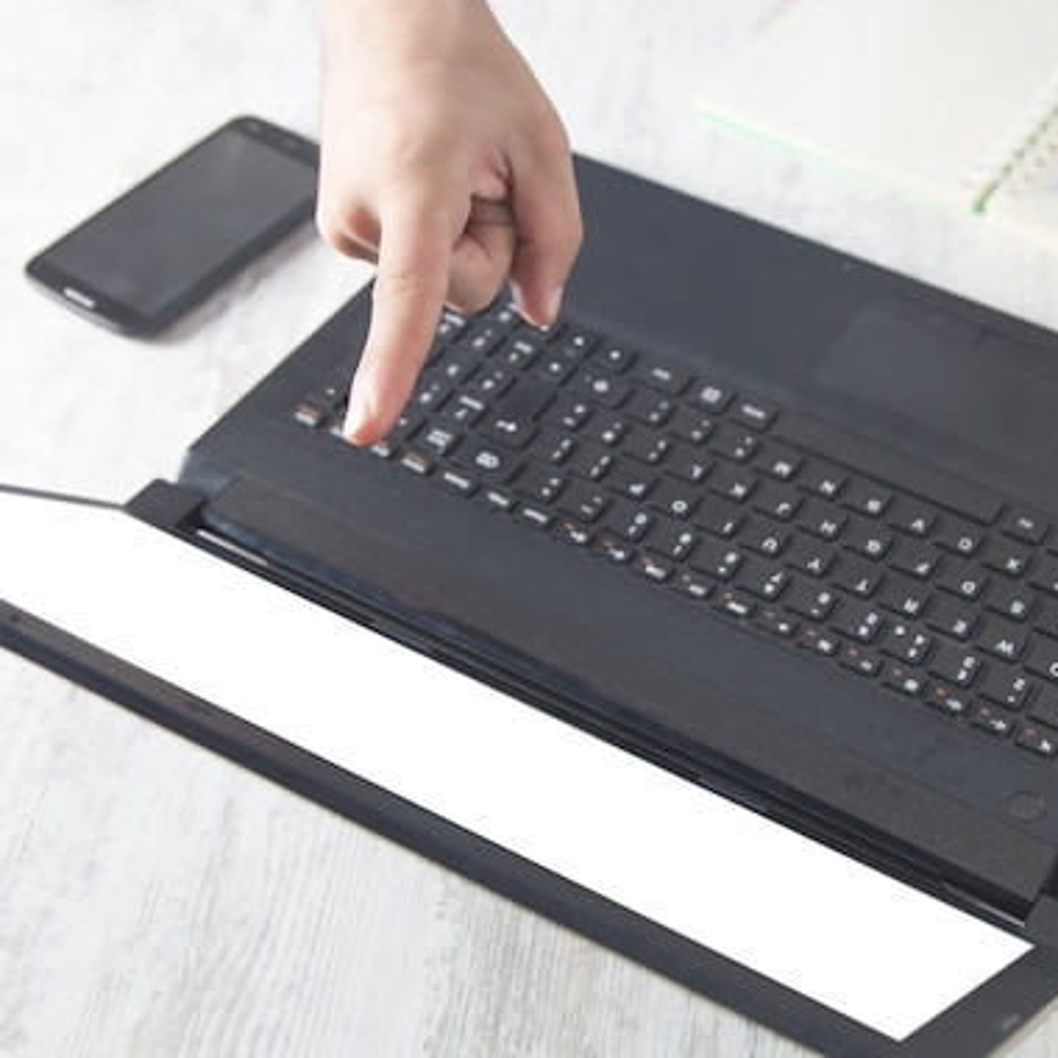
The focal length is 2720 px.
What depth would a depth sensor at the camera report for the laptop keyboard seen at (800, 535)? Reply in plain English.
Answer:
The laptop keyboard seen at (800, 535) has a depth from the camera of 0.961 m.
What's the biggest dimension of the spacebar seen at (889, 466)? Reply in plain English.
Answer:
From one end to the other, the spacebar seen at (889, 466) is roughly 0.087 m.
